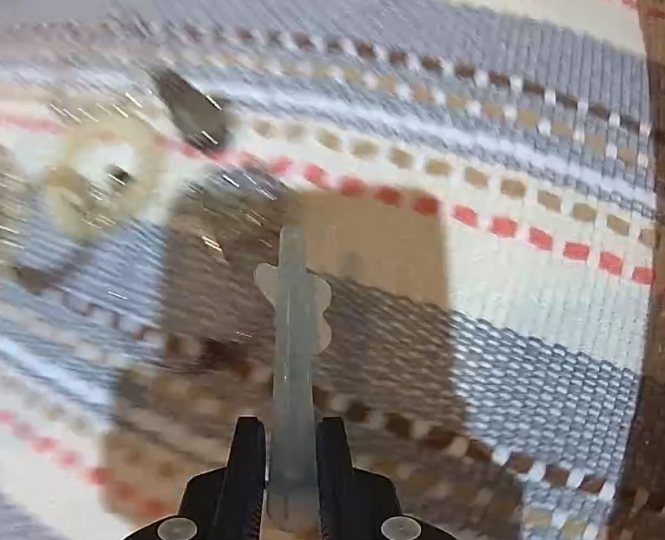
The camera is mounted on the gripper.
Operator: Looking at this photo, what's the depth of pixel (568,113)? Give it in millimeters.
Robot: about 163 mm
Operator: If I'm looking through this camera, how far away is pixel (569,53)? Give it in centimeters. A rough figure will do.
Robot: about 17 cm
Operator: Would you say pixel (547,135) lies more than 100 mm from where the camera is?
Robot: yes
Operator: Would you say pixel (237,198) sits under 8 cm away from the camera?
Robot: no
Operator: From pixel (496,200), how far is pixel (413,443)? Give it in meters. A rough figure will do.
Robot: about 0.08 m
